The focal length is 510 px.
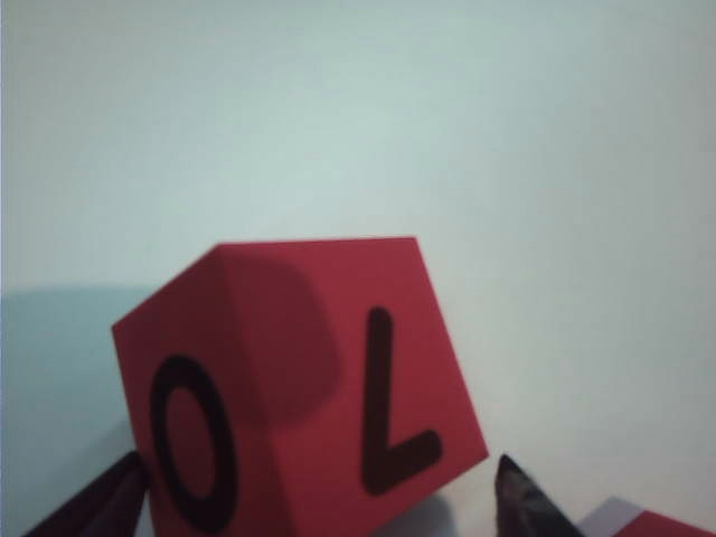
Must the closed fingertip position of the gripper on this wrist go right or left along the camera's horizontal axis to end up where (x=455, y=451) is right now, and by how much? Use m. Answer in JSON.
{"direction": "right", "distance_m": 0.025}

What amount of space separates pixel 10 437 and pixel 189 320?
91mm

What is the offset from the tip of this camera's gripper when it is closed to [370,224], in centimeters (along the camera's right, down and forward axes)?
(1.0, -5.2, 6.1)

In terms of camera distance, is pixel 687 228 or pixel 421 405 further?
pixel 687 228

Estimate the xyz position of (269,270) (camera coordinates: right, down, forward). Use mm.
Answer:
(-15, 0, 75)

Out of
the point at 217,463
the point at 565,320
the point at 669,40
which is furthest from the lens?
the point at 669,40

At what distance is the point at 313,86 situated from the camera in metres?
0.164

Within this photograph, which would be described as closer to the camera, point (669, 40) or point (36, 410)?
point (36, 410)

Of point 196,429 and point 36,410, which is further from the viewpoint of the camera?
point 36,410

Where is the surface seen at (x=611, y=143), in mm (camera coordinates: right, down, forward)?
(82, -42, 172)

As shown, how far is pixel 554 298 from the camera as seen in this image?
0.157m

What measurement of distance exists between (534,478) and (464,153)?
3.93 inches

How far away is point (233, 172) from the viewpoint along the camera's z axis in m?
0.154

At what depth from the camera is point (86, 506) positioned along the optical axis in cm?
7.9

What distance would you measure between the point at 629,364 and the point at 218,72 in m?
0.156

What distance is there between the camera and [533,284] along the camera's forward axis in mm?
157

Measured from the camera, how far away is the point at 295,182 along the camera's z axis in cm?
15.6

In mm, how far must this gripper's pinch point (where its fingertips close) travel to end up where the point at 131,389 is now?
38

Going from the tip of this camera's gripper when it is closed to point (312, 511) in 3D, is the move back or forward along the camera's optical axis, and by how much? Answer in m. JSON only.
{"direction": "back", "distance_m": 0.026}

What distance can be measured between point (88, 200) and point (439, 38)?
0.403 feet

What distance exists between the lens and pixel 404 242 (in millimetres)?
99

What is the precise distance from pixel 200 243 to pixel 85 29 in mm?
79

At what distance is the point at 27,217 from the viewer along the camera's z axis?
0.144 metres

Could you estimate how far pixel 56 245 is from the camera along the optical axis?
5.66 inches

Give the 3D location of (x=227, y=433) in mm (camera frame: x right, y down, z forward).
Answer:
(-20, 24, 74)

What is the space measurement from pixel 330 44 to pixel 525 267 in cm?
9.6

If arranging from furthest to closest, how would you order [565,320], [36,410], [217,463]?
1. [565,320]
2. [36,410]
3. [217,463]
